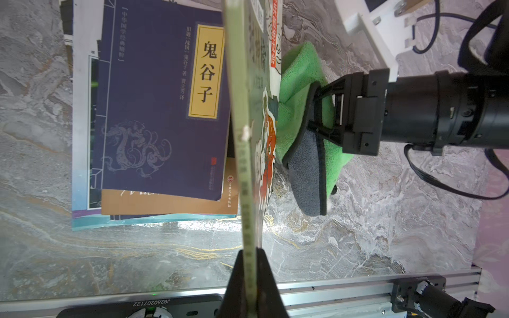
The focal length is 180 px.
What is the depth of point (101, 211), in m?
0.196
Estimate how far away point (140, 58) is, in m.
0.184
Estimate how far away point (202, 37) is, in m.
0.181
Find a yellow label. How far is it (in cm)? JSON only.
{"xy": [207, 67], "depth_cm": 18.2}
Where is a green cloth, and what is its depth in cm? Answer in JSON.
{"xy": [301, 65], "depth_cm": 20.7}
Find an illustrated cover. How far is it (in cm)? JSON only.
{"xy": [163, 110], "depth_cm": 18.3}
